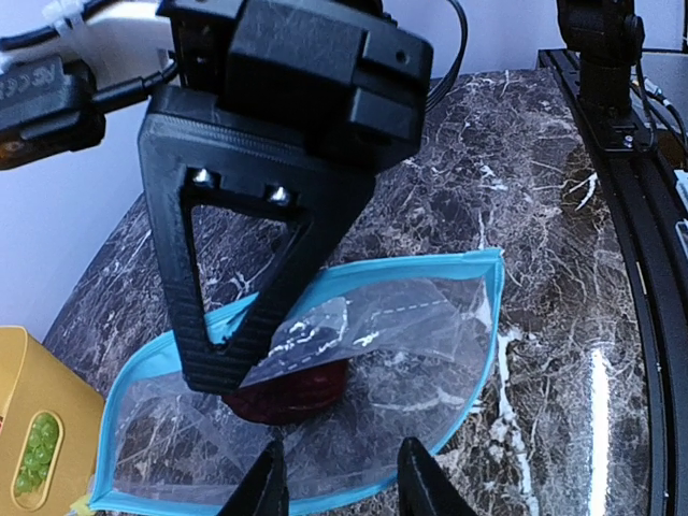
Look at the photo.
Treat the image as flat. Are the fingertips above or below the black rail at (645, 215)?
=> In the image, the fingertips are below the black rail at (645, 215).
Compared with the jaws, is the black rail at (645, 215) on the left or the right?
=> For the black rail at (645, 215), it's right.
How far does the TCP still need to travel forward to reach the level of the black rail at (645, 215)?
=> That'd be 16.5 centimetres.
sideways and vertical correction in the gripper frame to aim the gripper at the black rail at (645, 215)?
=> You'd move 25.7 centimetres to the right and 2.7 centimetres up.
